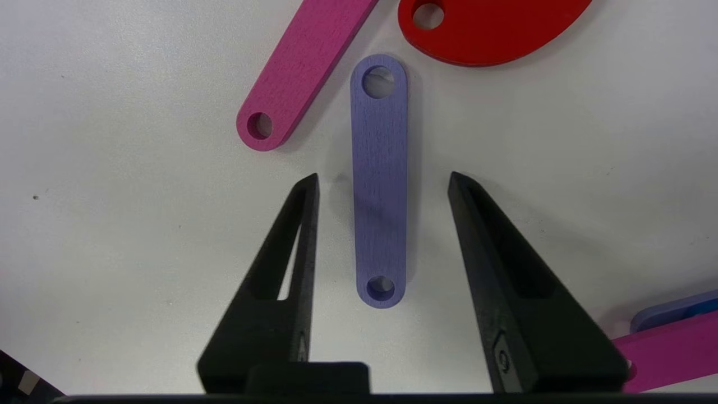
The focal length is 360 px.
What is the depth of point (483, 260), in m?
0.088
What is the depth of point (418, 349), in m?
0.142
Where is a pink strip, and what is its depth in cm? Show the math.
Location: (327, 20)
Endpoints: (275, 49), (325, 81)
Apparent size = √((325 − 275)² + (81 − 49)²) = 59 px
Actual size ≈ 1.9 cm
Distance from the camera = focal length × actual size / apparent size = 360 × 1.9 / 59 = 11.6 cm
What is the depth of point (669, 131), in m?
0.112
